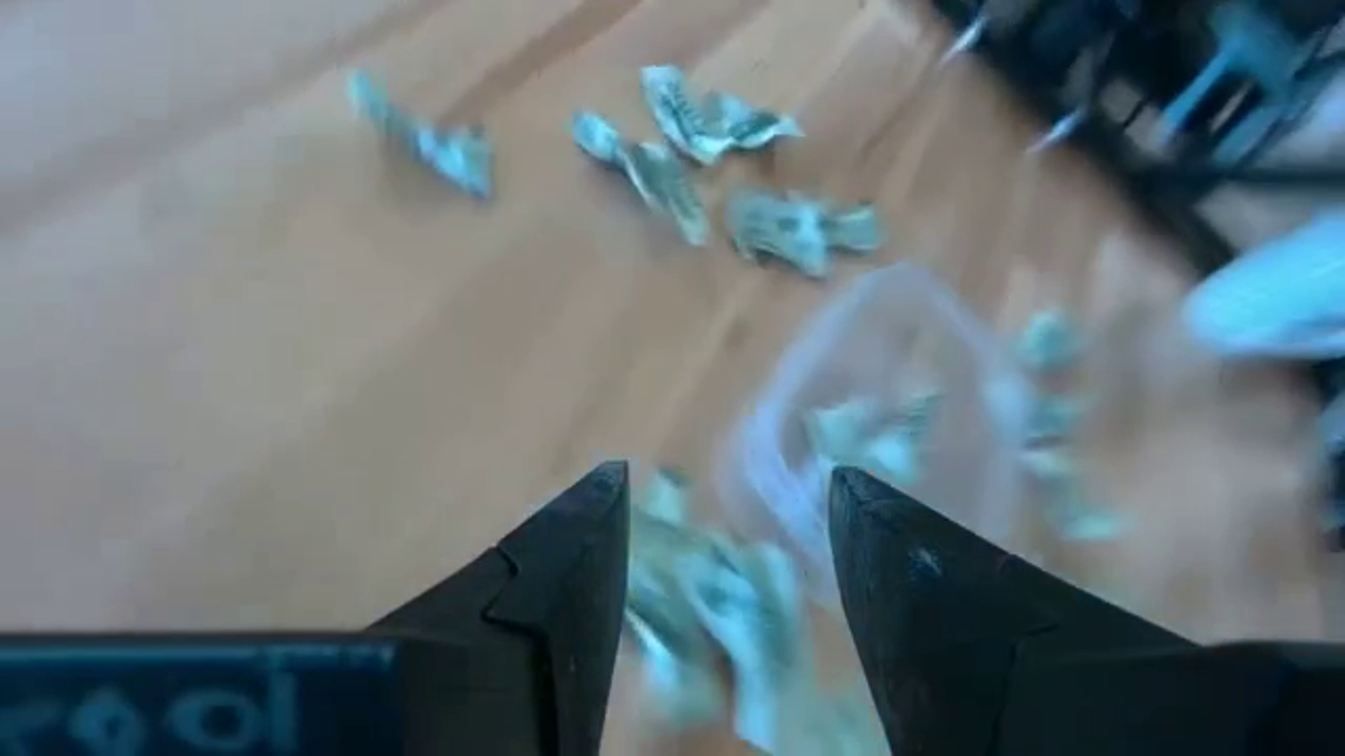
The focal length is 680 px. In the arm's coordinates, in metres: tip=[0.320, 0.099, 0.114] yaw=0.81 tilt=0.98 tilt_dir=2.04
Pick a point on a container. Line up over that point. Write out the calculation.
Container: at (894, 343)
Spot straight below the gripper: (536, 640)
Offset right in the image ≈ 0.164 m
Offset up in the image ≈ 0.154 m
Image right, in the arm's axes = (cos(yaw), sin(yaw)) = (cos(0.81), sin(0.81)) = (0.689, 0.724)
Image up, in the arm's axes = (-sin(yaw), cos(yaw)) = (-0.724, 0.689)
Move = offset right × image right + offset up × image up = 0.164 × (0.689, 0.724) + 0.154 × (-0.724, 0.689) = (0.002, 0.225) m
Target = tip + move = (0.320, 0.099) + (0.002, 0.225) = (0.322, 0.324) m
Distance to move = √(0.002² + 0.225²) = 0.225 m
Lined up before moving (within 0.02 m)? 0.225 ≥ 0.02, so no
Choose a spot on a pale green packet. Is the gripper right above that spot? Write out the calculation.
Pale green packet: at (450, 150)
Spot straight below the gripper: (536, 640)
Offset right in the image ≈ -0.056 m
Offset up in the image ≈ 0.169 m
Image right, in the arm's axes = (cos(yaw), sin(yaw)) = (cos(0.81), sin(0.81)) = (0.689, 0.724)
Image up, in the arm's axes = (-sin(yaw), cos(yaw)) = (-0.724, 0.689)
Move = offset right × image right + offset up × image up = -0.056 × (0.689, 0.724) + 0.169 × (-0.724, 0.689) = (-0.161, 0.076) m
Target = tip + move = (0.320, 0.099) + (-0.161, 0.076) = (0.159, 0.175) m
Distance to move = √((-0.161)² + 0.076²) = 0.178 m
Lined up (within 0.02 m)? 0.178 ≥ 0.02, so no
